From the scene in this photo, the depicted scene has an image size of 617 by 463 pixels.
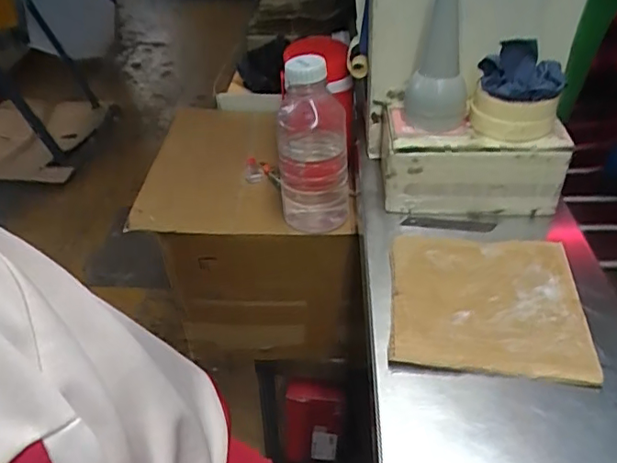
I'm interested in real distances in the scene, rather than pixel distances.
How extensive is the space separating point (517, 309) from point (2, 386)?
1.496 ft

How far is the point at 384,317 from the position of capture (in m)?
0.52

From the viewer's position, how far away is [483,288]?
529 millimetres

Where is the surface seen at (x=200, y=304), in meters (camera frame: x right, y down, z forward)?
(-0.170, 0.115, 0.870)

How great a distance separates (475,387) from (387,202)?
25.1 centimetres

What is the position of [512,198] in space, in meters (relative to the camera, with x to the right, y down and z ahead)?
(0.230, -0.037, 0.623)

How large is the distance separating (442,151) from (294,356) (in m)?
0.50

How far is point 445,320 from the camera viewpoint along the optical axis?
0.51m

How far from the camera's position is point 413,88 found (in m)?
0.63

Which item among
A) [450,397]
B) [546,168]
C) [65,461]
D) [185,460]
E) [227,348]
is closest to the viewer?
[65,461]

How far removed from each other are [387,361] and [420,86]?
12.51 inches

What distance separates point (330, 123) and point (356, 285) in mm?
242

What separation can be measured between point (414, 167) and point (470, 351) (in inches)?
8.55

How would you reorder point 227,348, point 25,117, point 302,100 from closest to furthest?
point 302,100 → point 227,348 → point 25,117

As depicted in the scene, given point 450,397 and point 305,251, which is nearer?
point 450,397

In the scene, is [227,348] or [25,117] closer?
[227,348]

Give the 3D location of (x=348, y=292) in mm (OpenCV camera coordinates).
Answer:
(59, 91, 821)

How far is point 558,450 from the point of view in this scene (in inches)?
16.21

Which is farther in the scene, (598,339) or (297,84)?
(297,84)

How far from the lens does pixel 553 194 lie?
620 millimetres

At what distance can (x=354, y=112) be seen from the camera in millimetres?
885

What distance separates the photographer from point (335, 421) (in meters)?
1.08

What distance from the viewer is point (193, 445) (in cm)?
26.9
